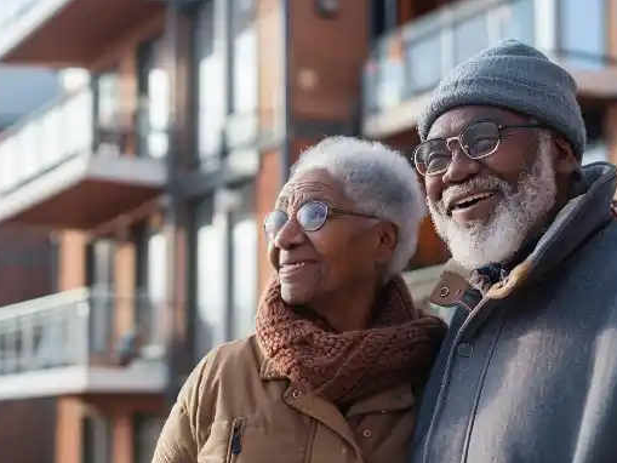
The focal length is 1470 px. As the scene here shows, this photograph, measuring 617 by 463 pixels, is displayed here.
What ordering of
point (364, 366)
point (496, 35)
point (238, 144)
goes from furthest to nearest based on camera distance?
1. point (238, 144)
2. point (496, 35)
3. point (364, 366)

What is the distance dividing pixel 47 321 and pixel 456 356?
1730 centimetres

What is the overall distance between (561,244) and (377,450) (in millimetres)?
784

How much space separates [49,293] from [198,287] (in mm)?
11650

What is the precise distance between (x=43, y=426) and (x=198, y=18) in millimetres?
12474

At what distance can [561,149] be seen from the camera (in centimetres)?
297

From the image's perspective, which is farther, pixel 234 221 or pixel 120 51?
pixel 120 51

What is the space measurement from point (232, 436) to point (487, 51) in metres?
1.07

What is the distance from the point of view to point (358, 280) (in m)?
3.61

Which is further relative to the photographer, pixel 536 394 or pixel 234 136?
pixel 234 136

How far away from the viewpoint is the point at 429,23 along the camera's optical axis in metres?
14.8

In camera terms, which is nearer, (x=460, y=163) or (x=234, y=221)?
(x=460, y=163)

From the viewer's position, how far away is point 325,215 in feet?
11.7

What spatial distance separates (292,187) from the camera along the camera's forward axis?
365 centimetres

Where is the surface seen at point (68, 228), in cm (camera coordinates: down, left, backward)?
(-5, 369, -2252)

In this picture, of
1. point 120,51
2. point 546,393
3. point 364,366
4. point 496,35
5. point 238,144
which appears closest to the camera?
point 546,393

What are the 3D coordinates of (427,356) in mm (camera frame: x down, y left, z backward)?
(297, -281, -3470)

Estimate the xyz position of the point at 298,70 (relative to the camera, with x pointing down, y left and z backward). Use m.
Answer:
(-1.79, 0.11, -16.31)

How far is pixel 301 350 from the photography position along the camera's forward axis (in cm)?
340

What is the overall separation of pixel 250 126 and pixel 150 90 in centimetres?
316

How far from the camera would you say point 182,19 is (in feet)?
62.0

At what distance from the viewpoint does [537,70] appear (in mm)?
2927

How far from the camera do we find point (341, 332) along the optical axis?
355cm
